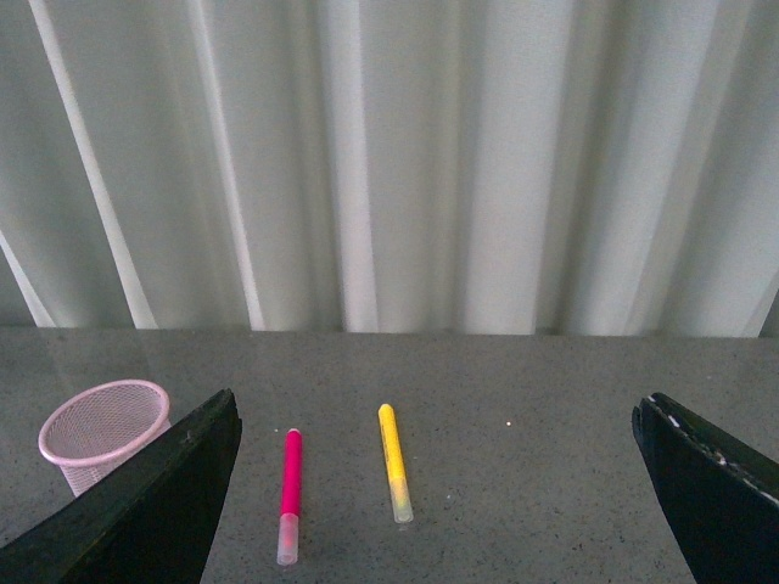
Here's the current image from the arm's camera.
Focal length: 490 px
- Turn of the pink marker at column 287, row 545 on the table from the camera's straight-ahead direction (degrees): 7
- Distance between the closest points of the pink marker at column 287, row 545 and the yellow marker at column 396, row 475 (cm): 7.7
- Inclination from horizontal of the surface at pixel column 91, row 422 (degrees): 55
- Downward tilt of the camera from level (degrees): 28
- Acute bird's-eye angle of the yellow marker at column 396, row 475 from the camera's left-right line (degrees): 82
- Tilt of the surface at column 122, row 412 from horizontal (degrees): 56
